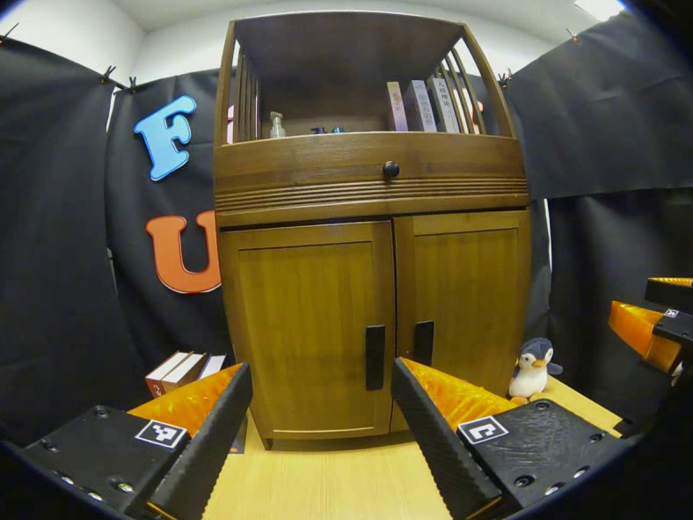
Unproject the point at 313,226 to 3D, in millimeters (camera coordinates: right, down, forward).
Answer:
(-49, -56, 414)

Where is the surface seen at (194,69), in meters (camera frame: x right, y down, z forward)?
(-0.605, -0.880, 0.767)

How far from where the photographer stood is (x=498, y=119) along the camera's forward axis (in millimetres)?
451

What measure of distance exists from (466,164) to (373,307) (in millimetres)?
317

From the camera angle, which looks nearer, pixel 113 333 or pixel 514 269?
pixel 514 269

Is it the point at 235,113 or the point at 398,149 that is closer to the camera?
the point at 398,149

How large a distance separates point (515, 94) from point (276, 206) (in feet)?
4.419

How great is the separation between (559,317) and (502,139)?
822 millimetres

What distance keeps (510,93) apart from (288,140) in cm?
128.8

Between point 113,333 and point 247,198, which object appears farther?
point 113,333

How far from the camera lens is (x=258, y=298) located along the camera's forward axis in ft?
1.384

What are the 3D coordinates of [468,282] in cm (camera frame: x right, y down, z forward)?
(21.3, 4.7, 45.8)

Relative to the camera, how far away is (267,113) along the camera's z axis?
2.353ft

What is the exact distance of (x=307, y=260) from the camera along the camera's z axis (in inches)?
16.63

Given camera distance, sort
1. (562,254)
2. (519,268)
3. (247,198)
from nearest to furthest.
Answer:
(247,198), (519,268), (562,254)

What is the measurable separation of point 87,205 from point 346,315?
2.909 feet

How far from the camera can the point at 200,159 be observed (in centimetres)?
79.9

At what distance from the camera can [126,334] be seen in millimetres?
736

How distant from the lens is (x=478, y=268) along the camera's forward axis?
456mm

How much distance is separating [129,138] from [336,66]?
31.21 inches

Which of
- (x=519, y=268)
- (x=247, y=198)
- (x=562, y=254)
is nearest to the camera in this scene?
(x=247, y=198)

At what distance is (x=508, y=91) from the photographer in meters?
0.983

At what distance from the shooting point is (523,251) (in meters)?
0.453
